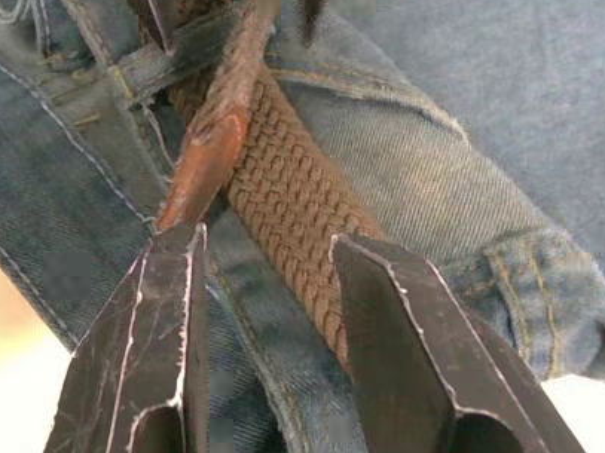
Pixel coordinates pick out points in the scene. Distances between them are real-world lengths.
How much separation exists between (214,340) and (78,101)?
8.2cm

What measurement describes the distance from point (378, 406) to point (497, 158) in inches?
5.80

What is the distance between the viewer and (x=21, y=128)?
16.0 centimetres

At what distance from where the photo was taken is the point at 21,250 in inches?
5.91

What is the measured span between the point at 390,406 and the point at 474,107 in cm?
16.1

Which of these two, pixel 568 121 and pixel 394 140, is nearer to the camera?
pixel 394 140

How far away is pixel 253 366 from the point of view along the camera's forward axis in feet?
0.471

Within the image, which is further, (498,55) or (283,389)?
(498,55)

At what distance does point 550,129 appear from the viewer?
221mm

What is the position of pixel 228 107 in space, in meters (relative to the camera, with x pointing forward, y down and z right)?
(0.141, -0.029, -0.018)

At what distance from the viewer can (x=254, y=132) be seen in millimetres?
160

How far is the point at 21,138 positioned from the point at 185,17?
0.197 ft

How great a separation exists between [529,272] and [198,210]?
0.292 feet

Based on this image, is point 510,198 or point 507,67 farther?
point 507,67

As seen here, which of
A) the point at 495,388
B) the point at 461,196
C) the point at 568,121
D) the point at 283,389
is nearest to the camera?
the point at 495,388

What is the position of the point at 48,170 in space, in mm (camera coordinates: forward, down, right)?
(158, -16, -72)

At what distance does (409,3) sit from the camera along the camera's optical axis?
0.738 ft

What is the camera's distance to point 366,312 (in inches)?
3.44

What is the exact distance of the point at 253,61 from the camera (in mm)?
146

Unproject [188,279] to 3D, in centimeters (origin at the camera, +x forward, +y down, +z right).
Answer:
(7.7, 0.7, -1.5)

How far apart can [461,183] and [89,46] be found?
0.376 ft

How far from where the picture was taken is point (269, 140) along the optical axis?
6.27 inches

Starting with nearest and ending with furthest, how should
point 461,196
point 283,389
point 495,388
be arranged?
point 495,388
point 283,389
point 461,196
